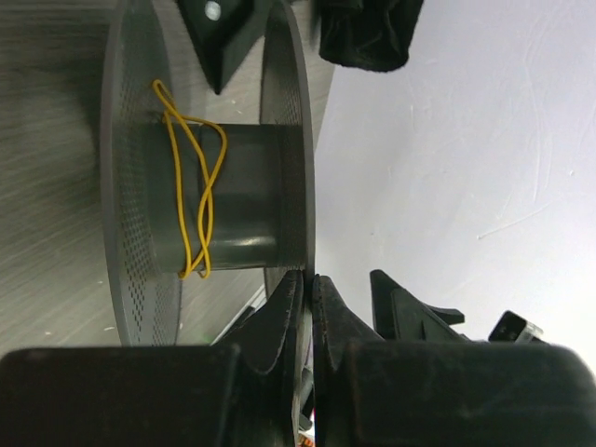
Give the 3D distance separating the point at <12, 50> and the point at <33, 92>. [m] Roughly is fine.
The segment joining the point at <12, 50> and the point at <33, 92> has a length of 0.02m.
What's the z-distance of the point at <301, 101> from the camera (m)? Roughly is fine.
The camera's distance to the point at <301, 101> comes out to 0.14m.
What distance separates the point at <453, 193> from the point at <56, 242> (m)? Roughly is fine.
As the crow flies, the point at <453, 193> to the point at <56, 242> is 0.58m.
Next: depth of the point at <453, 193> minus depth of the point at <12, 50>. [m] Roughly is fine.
Seen from the camera, the point at <453, 193> lies further off than the point at <12, 50> by about 0.48m.
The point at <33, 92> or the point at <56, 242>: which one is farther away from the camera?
Measured from the camera, the farther of the point at <33, 92> and the point at <56, 242> is the point at <56, 242>.
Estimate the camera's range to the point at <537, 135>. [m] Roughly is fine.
The image puts the point at <537, 135> at a depth of 0.58m.
